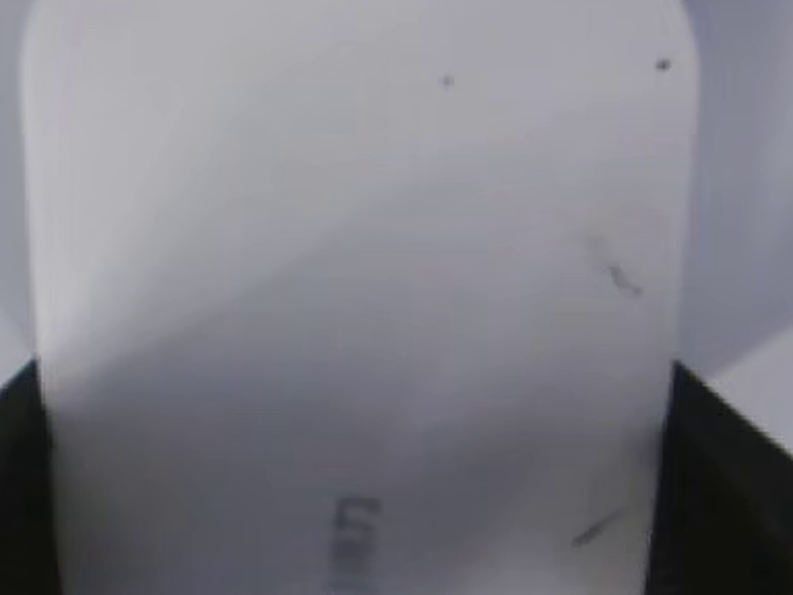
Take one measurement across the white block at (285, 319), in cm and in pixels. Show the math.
Actual size ≈ 6.2 cm
Edge pixels: (36, 319), (676, 319)
Size in pixels = 676 - 36 = 640 px
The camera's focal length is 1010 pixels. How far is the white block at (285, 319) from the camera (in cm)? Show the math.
Distance = focal length × actual size / size in pixels = 1010 × 6.2 / 640 = 9.8 cm
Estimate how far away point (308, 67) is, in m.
0.09
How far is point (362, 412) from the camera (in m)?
0.10
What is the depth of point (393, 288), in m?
0.10
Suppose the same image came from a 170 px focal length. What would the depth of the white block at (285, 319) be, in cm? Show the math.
Distance = focal length × actual size / size in pixels = 170 × 6.2 / 640 = 1.6 cm
